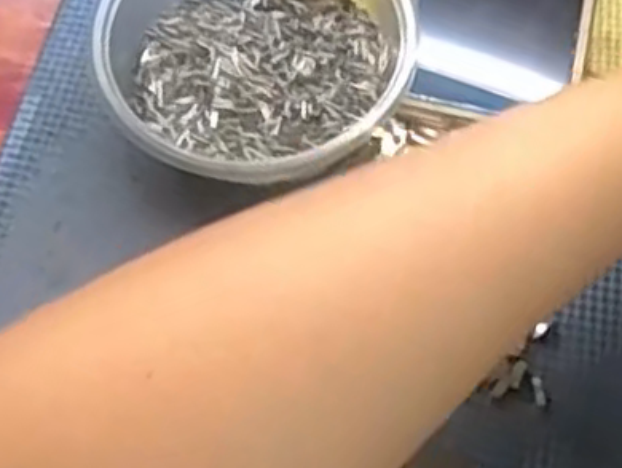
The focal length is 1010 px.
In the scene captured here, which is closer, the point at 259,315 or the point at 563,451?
the point at 259,315

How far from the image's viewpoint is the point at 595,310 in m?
0.362

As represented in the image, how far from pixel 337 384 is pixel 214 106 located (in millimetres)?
154

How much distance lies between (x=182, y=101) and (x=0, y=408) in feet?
0.587

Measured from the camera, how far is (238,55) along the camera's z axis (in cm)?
38.3

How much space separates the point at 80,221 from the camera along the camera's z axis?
391 millimetres

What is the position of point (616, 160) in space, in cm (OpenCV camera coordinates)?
(8.1, -1.9, 26.6)

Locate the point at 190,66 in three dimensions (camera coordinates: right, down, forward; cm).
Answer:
(-4.6, -6.4, 38.3)

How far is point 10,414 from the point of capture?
0.712 ft

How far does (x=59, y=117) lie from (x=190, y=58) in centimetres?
6.0

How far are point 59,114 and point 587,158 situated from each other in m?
0.222

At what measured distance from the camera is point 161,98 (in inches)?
14.65

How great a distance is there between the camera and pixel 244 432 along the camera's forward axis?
238 mm

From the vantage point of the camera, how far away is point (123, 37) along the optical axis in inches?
14.73

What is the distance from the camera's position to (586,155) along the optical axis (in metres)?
0.265

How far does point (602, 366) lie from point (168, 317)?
18.3 centimetres

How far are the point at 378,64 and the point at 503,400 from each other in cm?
12.7

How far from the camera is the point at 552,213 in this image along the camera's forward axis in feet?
0.865

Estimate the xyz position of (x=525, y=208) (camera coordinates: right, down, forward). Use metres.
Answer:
(0.055, -0.007, 0.260)
